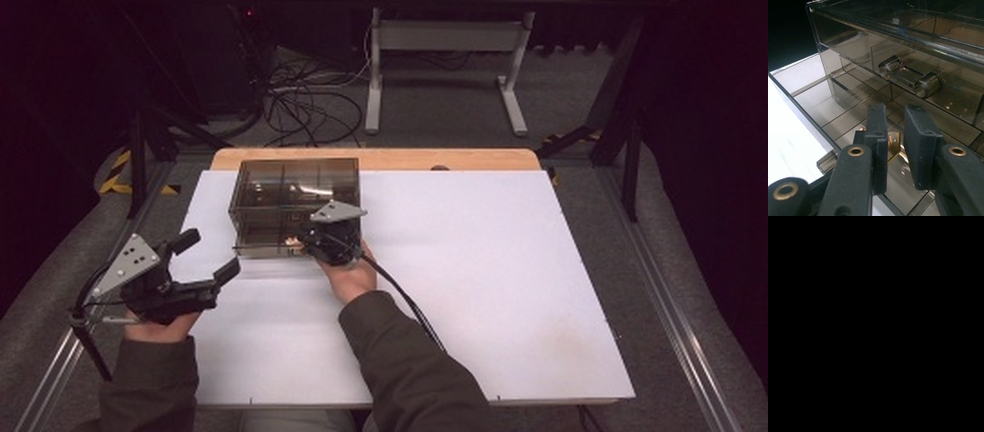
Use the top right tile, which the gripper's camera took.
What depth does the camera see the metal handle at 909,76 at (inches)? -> Approximately 4.0 inches.
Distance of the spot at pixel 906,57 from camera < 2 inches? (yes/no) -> no
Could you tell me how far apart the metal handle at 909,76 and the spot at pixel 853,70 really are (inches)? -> My estimate is 2.7 inches.
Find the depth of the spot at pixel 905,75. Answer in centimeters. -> It's about 10.3 centimeters away.
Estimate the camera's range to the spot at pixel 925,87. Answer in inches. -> Approximately 3.6 inches.
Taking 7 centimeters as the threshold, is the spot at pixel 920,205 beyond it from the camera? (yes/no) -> yes
